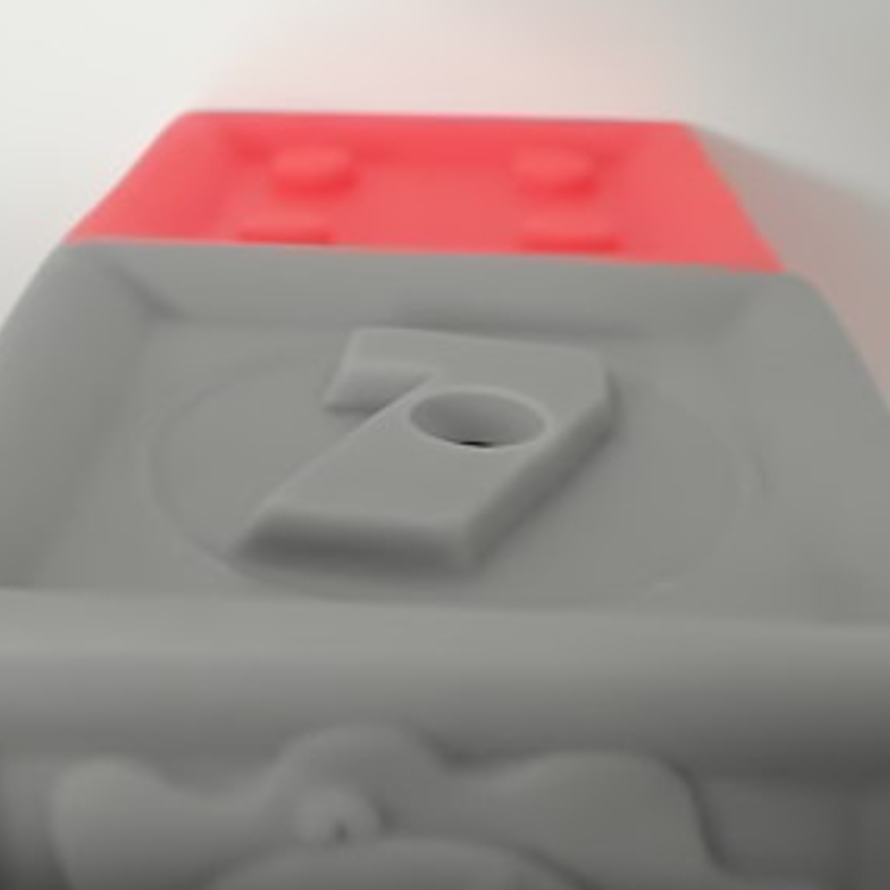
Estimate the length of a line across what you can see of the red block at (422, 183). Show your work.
True size ≈ 5.4 cm
Opposite edges: (129, 171), (730, 196)
Size in the image = √((730 − 129)² + (196 − 171)²) = 602 px
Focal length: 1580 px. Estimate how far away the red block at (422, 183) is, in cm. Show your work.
Distance = focal length × true size / size in the image = 1580 × 5.4 / 602 = 14.2 cm
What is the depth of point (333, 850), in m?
0.07
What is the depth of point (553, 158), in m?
0.15
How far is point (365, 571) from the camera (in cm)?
7.8
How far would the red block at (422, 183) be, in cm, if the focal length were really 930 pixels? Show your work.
Distance = focal length × true size / size in the image = 930 × 5.4 / 602 = 8.3 cm
